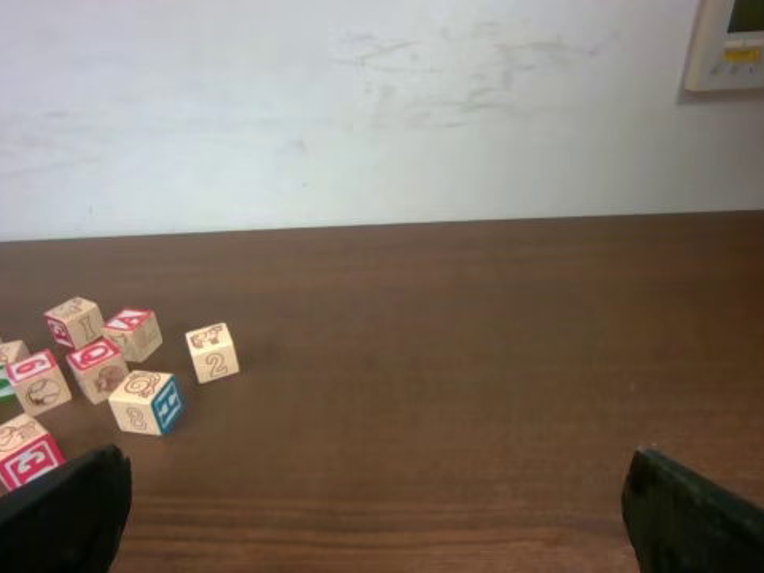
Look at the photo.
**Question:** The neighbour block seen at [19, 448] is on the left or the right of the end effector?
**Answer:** Should be left.

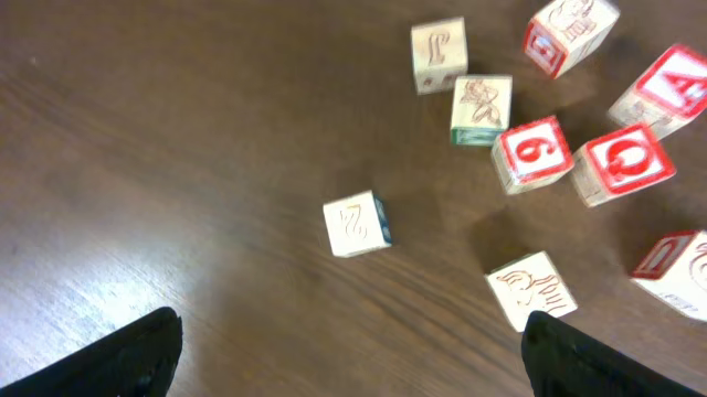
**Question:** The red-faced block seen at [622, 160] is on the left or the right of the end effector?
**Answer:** Should be right.

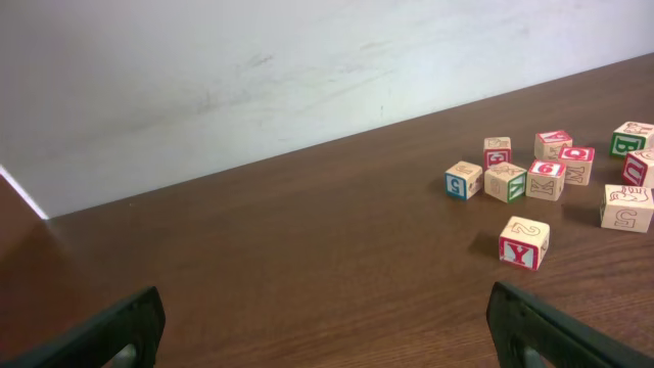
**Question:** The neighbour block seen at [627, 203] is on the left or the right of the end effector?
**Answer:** Should be right.

